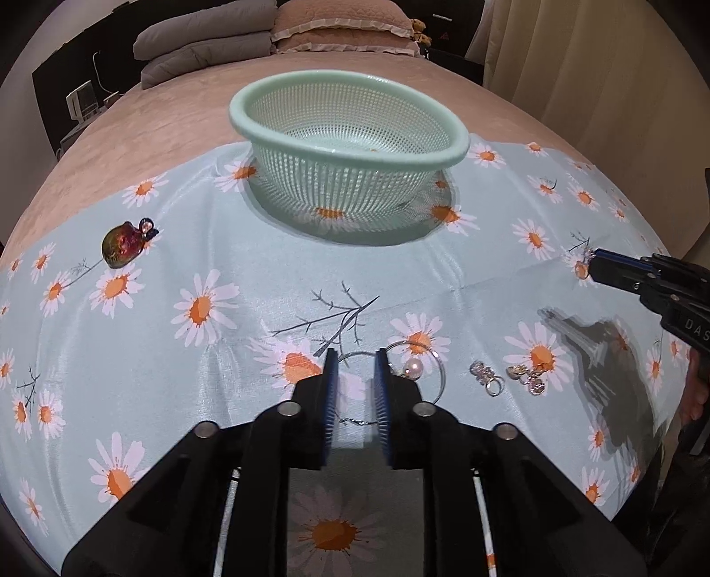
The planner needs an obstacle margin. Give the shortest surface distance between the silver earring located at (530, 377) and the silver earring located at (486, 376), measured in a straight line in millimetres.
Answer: 9 mm
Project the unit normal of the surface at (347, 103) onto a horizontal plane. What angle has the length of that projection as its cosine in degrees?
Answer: 10°
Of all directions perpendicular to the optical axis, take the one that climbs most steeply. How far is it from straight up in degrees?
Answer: 56°
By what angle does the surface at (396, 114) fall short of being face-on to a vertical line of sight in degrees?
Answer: 80°
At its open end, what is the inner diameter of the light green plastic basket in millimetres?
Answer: 193 mm
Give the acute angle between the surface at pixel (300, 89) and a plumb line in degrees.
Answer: 10°
